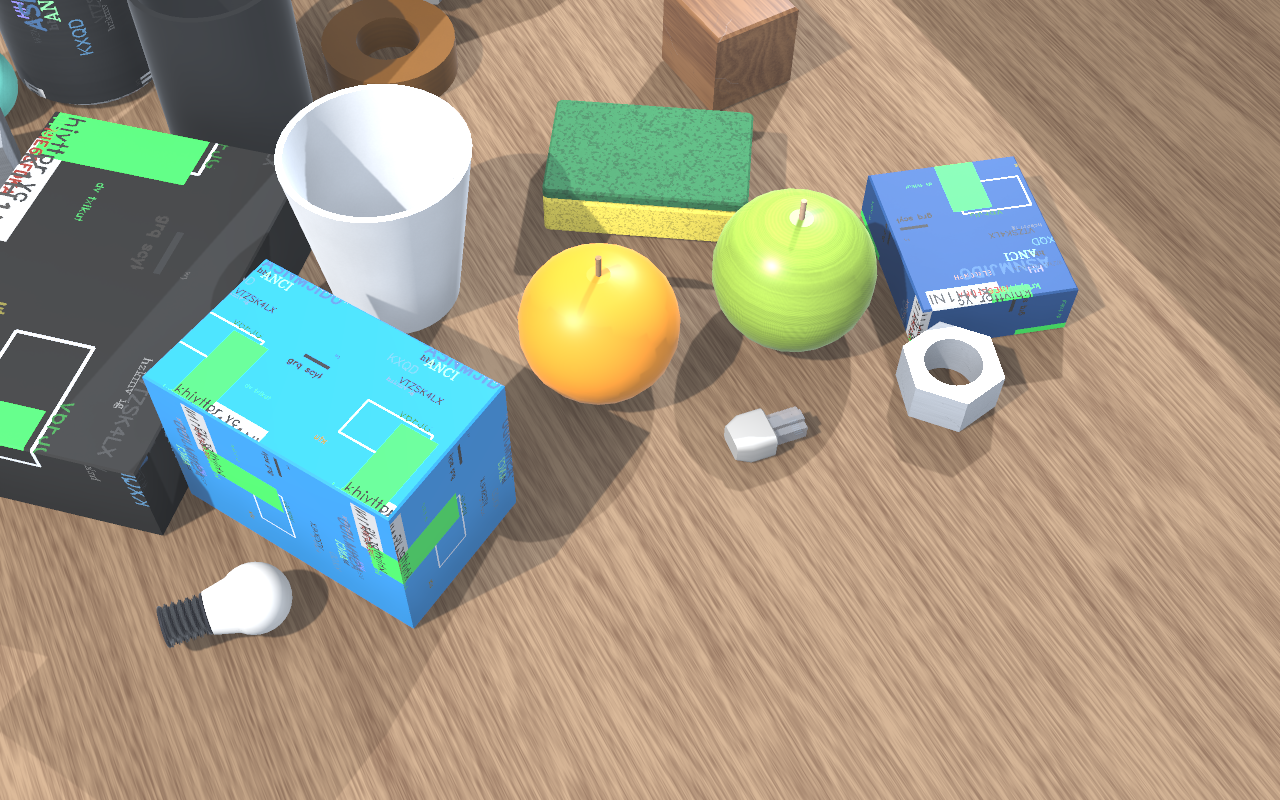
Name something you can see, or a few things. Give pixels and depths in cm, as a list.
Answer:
- cup (376,176): 65.7 cm

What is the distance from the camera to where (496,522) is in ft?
1.954

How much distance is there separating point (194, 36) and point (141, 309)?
0.129 metres

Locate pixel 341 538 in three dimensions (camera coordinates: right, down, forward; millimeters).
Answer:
(-109, 51, 544)

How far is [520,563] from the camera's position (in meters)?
0.589

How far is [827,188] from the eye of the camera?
0.713 m

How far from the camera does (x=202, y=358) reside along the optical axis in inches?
21.47

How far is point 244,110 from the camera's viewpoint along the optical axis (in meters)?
0.685

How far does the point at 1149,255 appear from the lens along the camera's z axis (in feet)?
2.265

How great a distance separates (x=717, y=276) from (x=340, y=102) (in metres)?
0.175

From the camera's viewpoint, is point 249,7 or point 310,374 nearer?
point 310,374

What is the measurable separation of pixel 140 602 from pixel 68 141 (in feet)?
0.722

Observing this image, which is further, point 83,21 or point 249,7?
point 83,21

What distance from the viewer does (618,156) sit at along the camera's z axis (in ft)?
2.245

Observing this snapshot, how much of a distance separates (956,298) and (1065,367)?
6.0 cm

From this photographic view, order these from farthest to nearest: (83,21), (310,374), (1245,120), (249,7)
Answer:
1. (1245,120)
2. (83,21)
3. (249,7)
4. (310,374)

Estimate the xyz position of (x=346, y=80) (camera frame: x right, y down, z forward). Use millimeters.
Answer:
(-144, -157, 729)

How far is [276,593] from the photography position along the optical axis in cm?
55.4
